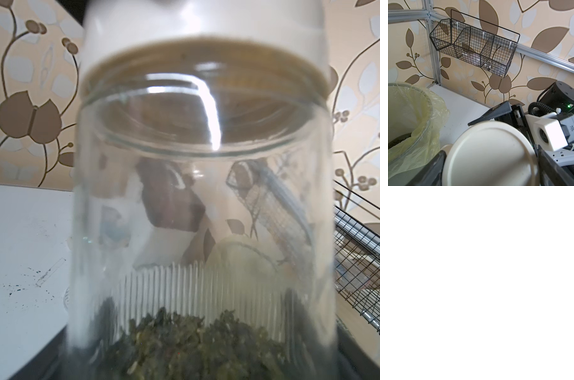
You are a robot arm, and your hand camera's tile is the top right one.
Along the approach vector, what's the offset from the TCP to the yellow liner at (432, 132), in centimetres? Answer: 15.2 cm in the pointing direction.
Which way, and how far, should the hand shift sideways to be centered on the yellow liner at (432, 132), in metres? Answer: 0.162 m left, roughly.
